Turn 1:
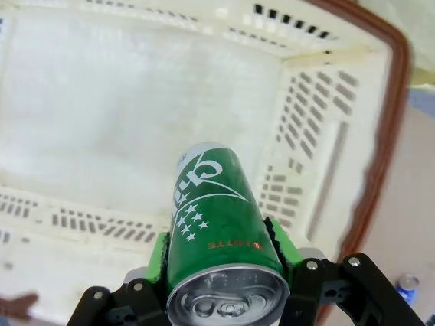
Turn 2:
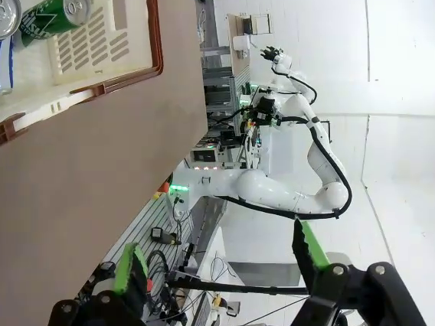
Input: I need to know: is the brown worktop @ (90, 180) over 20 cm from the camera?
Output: Yep.
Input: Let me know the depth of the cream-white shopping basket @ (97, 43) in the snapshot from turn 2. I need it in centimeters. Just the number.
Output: 35
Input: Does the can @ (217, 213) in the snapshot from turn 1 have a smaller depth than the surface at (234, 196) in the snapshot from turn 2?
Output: Yep.
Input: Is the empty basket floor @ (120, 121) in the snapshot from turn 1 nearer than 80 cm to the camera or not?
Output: Yep.
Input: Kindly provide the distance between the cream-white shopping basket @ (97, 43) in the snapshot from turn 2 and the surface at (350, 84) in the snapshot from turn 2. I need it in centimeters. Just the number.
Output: 447
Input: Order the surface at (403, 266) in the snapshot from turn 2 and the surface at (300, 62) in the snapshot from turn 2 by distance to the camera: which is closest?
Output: surface at (403, 266) in the snapshot from turn 2
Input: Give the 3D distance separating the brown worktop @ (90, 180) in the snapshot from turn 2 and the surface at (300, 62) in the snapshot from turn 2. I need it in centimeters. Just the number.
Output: 424
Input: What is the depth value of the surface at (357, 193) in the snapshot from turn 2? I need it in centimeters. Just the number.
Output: 441
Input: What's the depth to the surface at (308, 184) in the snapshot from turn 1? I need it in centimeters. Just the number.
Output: 24
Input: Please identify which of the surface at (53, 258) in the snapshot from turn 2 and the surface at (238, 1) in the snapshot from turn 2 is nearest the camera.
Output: surface at (53, 258) in the snapshot from turn 2
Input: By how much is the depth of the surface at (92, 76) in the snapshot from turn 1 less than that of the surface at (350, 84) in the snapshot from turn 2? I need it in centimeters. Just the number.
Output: 371
